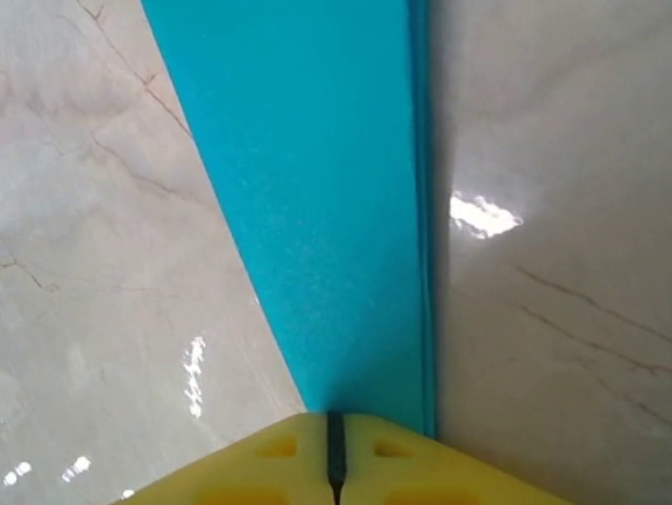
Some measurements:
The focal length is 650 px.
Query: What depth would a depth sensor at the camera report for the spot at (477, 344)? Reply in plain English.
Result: Approximately 7.5 cm.
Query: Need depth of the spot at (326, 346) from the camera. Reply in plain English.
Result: The camera is 9.0 cm from the spot at (326, 346).
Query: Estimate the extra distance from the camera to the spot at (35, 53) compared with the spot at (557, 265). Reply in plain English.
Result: 5.1 cm more distance.
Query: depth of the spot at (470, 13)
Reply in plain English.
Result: Estimated at 6.1 cm.
